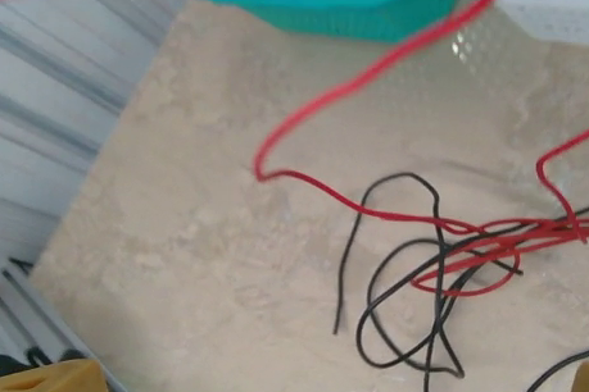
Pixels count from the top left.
Question: Left or right in the image: which way should the teal basket at (389, 7) be moved to line up with the gripper?
Answer: Left.

Question: Hey, if I nudge the gripper 0.1 m forward, are the fingertips going to end up past the teal basket at (389, 7)?
Answer: No.

